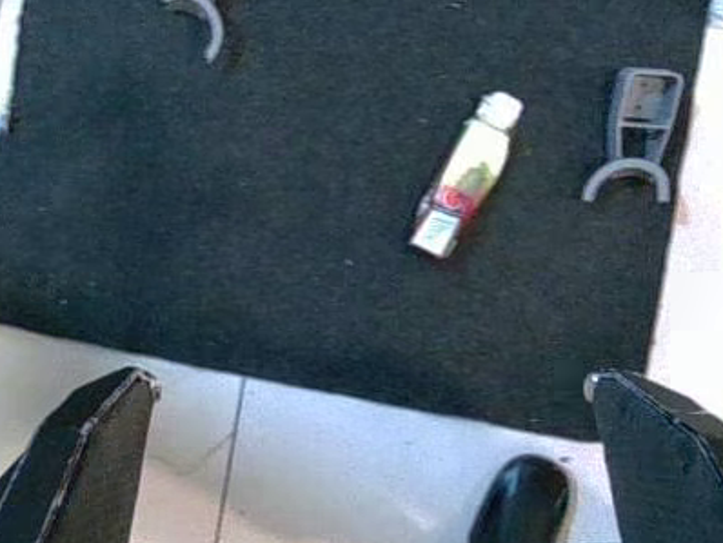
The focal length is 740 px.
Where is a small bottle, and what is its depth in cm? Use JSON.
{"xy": [462, 177], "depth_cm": 64.4}
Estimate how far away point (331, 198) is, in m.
0.653
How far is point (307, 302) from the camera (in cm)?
65.9
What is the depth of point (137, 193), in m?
0.667
